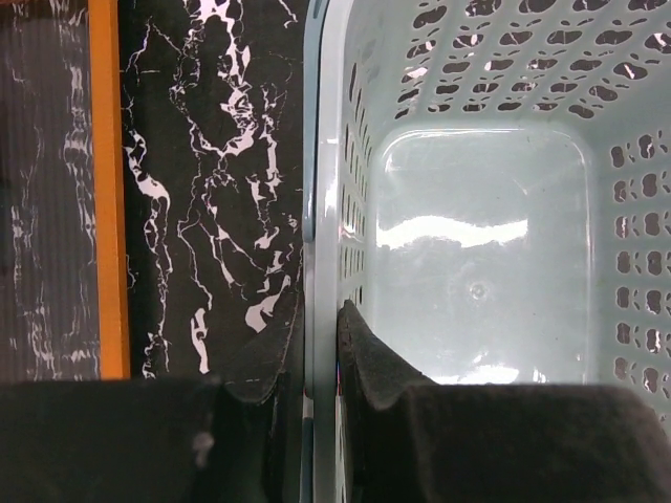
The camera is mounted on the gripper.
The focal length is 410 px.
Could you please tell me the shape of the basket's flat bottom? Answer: A rectangle with rounded corners
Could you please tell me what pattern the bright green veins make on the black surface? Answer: The veins are whitish, not green, in a marble-like pattern
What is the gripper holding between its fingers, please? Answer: The rim of the basket
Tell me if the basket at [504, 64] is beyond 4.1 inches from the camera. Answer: Yes
